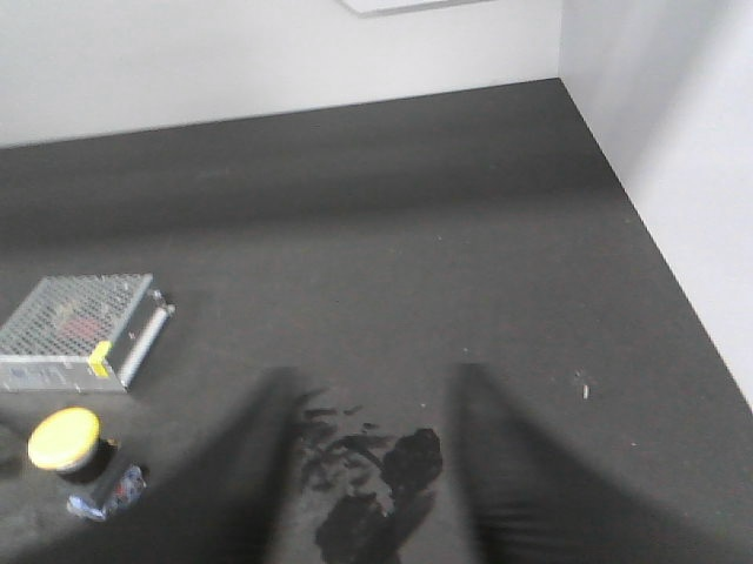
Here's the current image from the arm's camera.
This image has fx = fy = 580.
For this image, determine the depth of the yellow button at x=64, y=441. Maybe 342 millimetres.
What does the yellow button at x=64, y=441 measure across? It measures about 39 millimetres.
